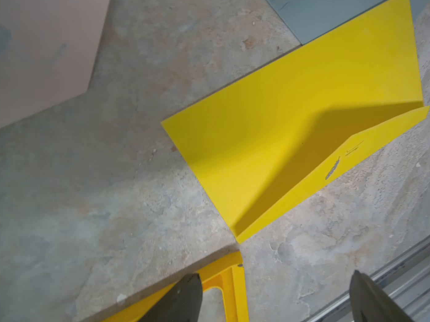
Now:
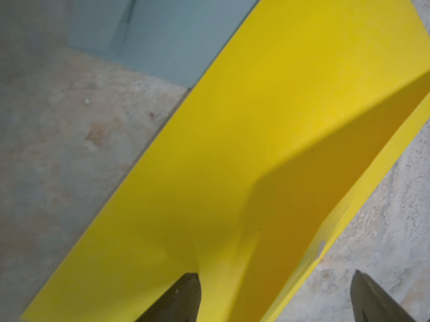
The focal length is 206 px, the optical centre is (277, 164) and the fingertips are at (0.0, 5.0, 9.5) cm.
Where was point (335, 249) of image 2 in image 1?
[332, 186]
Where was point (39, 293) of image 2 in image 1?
[175, 114]
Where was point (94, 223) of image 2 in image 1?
[223, 90]
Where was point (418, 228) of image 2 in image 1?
[382, 201]
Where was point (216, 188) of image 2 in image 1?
[290, 105]
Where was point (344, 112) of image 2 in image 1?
[367, 101]
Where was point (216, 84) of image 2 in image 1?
[314, 49]
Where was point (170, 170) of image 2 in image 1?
[273, 82]
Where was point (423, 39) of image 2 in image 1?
[417, 84]
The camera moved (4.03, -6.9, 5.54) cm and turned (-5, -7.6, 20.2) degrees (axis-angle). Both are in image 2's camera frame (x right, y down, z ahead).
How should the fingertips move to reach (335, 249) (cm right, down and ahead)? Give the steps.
Same point in image 1: (332, 186)
Lens distortion: small
With the camera's turn undone = (332, 186) rotated by (5, 7.6, -20.2) degrees = (363, 143)
Shift in y = 143 − 249 = -106 px
Pixels from centre = 143 − 164 = -21 px
Depth = (focal length × move down − pixels from centre × move ahead) ÷ shift = (206 × (-6.9) − (-21) × 5.54) ÷ (-106) = (-1421.4 − (-116.34)) ÷ (-106) = -1305.06 ÷ (-106) = 12.3 cm
Right of the camera ≈ 3.5 cm
Down from the camera ≈ 4.8 cm
From the fingertips = (right, down, depth) − fingertips = (3.5, 4.8, 12.3) − (0.0, 5.0, 9.5) = (3.5, -0.2, 2.8) cm
Between the fingers? no
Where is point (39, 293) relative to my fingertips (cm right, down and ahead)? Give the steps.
Same point in image 1: (175, 114)
Lens distortion: small, but non-square pixels can throw off triangulation
Estimated depth ≈ 8.3 cm
Right of the camera ≈ -9.7 cm
Down from the camera ≈ 4.9 cm
From the fingertips = (right, down, depth) − fingertips = (-9.7, 4.9, 8.3) − (0.0, 5.0, 9.5) = (-9.7, -0.1, -1.2) cm
Between the fingers? no
